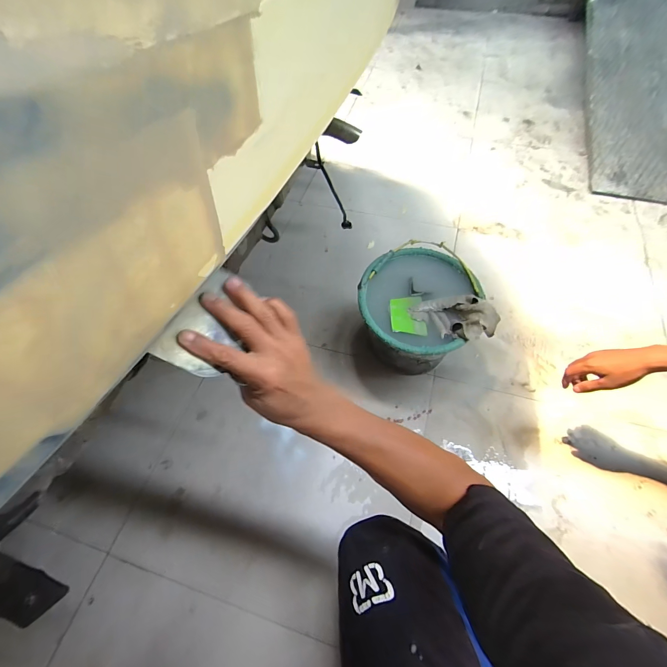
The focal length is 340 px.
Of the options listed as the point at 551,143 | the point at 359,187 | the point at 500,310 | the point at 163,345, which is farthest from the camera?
the point at 551,143

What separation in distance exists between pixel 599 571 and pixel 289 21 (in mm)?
1036

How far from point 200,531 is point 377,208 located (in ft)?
3.808

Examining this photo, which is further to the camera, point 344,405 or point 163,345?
point 344,405

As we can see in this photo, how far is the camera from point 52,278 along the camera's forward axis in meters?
0.164

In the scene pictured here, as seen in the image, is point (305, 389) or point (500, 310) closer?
point (305, 389)

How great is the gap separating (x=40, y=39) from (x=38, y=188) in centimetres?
5.7

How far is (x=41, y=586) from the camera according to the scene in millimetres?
427

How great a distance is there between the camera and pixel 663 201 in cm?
140.7

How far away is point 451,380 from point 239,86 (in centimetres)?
82.6

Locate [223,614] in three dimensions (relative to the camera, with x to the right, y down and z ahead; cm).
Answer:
(-21.2, 54.2, 65.7)

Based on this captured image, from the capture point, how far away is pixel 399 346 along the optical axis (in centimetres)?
73.1

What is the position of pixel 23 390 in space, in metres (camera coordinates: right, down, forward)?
(-0.156, 0.028, 0.172)

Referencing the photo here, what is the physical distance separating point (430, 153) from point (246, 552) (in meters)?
1.738

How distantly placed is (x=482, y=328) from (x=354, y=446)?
0.502 meters

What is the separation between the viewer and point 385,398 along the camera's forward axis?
910mm

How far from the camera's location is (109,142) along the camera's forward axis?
16.5cm

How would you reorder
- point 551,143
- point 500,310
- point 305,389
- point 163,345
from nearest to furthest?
point 163,345, point 305,389, point 500,310, point 551,143

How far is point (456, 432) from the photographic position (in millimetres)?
832

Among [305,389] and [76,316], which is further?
[305,389]

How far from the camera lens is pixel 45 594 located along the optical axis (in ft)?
1.393

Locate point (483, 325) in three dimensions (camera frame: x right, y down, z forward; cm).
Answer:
(32.8, -1.8, 74.8)

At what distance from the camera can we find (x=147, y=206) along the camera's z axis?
19.5 cm
